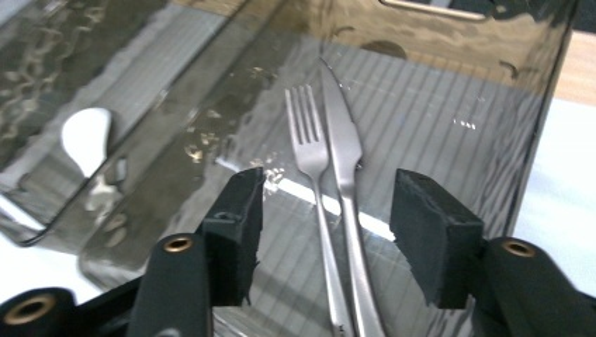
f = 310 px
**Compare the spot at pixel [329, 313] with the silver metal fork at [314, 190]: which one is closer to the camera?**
It's the spot at pixel [329, 313].

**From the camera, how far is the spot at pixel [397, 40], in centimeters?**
25.6 cm from the camera.

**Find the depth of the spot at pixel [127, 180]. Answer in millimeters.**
Maybe 170 mm.

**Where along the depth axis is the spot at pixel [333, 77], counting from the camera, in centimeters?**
The depth is 25.2 cm.

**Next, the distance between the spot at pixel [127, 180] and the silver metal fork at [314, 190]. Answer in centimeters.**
~11.4 cm

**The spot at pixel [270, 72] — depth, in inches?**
Looks like 10.0 in.

